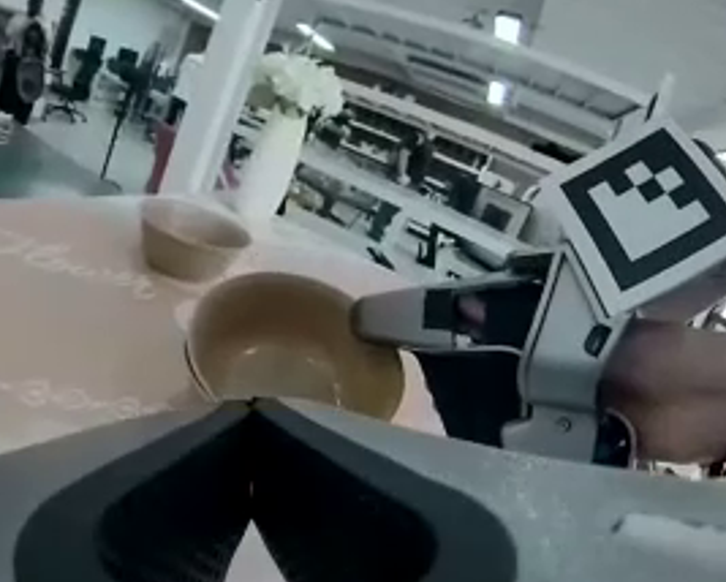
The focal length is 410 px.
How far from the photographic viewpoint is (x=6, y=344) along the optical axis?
0.189 m

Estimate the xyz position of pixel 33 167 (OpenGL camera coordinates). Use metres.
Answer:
(-2.170, 0.749, -2.077)

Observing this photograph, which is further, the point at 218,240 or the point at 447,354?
the point at 218,240

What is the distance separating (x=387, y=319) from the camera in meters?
0.227

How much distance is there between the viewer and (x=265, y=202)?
2.066 feet

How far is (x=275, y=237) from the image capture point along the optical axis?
60.9 centimetres

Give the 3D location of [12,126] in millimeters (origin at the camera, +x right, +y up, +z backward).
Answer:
(-2953, 1300, -2470)

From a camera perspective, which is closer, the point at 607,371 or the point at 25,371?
the point at 607,371

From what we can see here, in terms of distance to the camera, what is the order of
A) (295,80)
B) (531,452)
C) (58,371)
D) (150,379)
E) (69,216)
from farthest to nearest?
(295,80) → (69,216) → (150,379) → (58,371) → (531,452)

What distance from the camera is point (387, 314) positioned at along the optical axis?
8.94 inches

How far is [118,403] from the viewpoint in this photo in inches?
8.22

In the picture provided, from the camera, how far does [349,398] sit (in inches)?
9.57

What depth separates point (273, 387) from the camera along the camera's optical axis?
0.232 meters

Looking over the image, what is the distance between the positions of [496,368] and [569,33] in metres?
4.155

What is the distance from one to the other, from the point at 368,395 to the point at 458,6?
444.8 centimetres

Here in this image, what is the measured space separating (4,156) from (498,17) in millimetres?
3832

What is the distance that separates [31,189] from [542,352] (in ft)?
8.719

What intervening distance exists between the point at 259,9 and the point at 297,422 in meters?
2.328

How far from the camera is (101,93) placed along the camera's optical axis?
4562 mm

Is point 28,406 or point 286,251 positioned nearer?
point 28,406

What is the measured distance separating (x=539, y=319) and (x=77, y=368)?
24.1 centimetres

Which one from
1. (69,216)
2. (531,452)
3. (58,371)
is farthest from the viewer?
(69,216)

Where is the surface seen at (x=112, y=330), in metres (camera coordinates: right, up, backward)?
(-0.169, -0.034, -0.254)
